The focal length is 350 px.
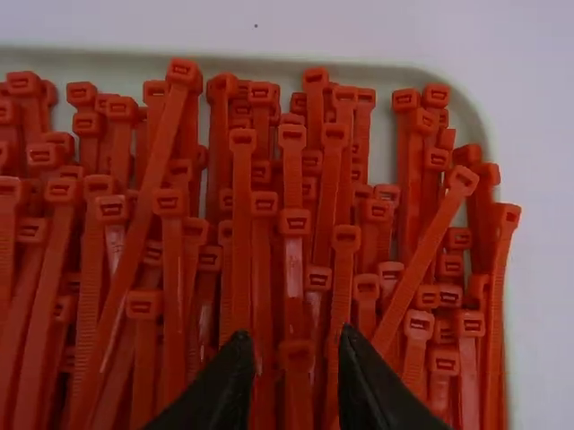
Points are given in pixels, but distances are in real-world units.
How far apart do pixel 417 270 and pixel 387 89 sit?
7.2 centimetres

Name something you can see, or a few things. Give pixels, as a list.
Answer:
- heaped orange plastic cable ties (269, 179)

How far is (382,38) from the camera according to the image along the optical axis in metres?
0.15

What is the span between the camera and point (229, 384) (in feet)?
0.23

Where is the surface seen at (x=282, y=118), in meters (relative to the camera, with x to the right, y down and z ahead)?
(-0.004, -0.036, 0.128)

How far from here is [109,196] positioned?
10.4 centimetres

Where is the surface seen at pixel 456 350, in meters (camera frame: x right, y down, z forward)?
(0.052, 0.043, 0.112)

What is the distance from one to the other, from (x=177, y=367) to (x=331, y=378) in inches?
1.83

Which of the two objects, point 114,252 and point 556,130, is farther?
point 556,130

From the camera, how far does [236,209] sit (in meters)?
0.11

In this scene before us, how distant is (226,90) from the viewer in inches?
4.86

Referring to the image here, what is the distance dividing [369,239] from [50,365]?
0.10 metres

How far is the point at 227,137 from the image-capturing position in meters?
0.12

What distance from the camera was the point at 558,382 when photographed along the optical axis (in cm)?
12.9

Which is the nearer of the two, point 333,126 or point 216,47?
point 333,126

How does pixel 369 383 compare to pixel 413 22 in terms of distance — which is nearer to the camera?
pixel 369 383

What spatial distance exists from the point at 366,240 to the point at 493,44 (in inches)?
4.41

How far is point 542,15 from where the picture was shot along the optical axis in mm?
159
